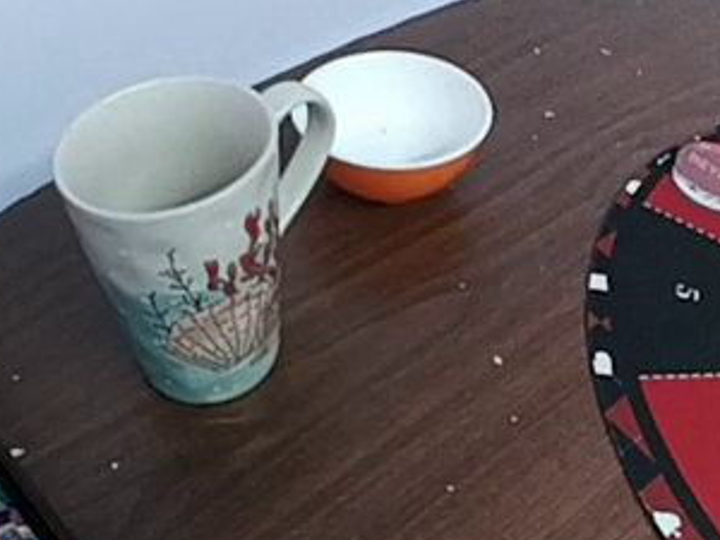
Could the gripper sweep through the whole left half of the photo and hit the patterned mug?
A: no
B: yes
-> B
To bring the patterned mug to the middle of the view, should the image content be dragged left or right?
A: left
B: right
-> B
